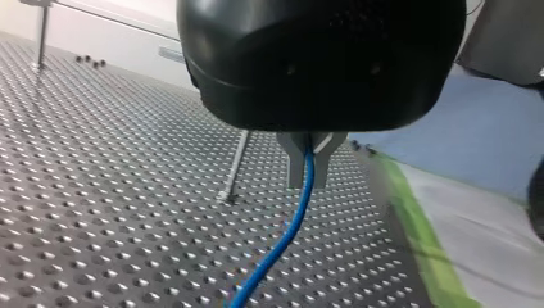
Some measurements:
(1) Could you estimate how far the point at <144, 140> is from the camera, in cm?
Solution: 45.2 cm
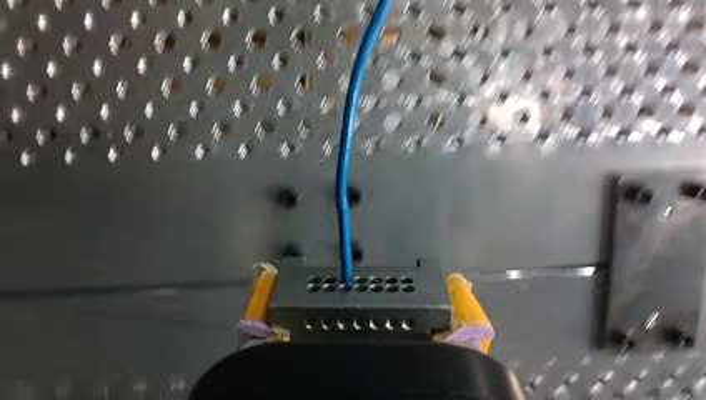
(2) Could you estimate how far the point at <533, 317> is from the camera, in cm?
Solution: 26.4 cm
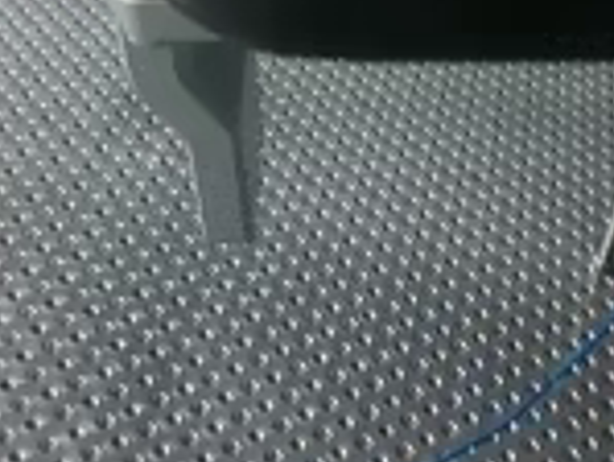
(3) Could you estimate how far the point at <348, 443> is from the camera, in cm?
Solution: 59.9 cm
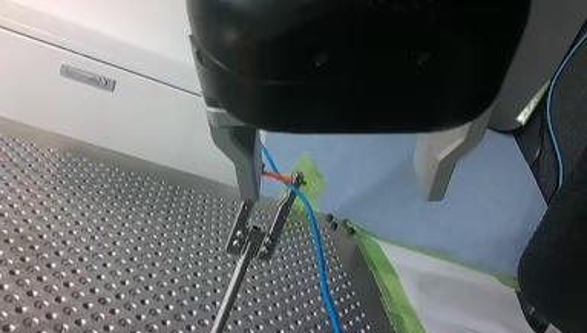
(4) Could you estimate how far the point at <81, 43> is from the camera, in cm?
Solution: 109.4 cm
